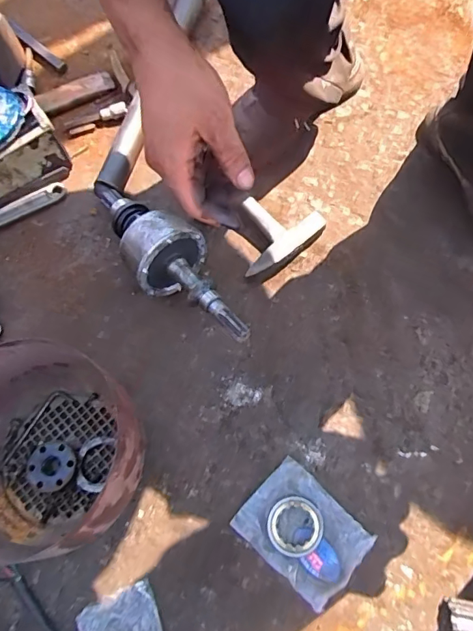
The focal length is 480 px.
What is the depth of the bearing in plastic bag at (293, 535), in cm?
52.1
